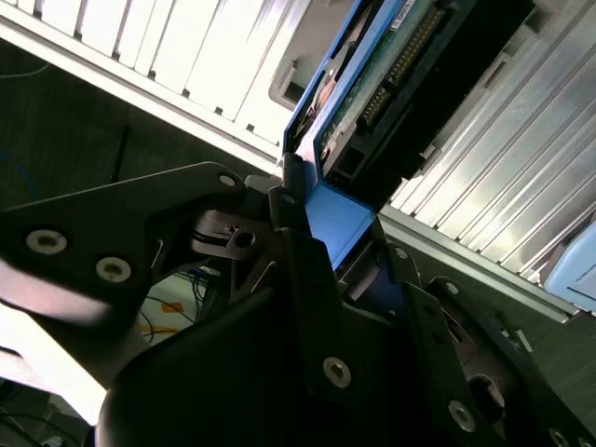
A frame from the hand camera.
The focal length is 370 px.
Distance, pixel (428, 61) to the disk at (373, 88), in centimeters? 1.9 centimeters
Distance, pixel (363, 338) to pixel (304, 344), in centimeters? 2.3 centimeters
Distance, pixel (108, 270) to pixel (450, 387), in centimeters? 7.2 centimeters
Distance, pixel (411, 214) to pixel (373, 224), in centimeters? 33.0 centimeters
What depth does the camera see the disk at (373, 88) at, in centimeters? 12.2 centimeters
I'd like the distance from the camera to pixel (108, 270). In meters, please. 0.068 meters
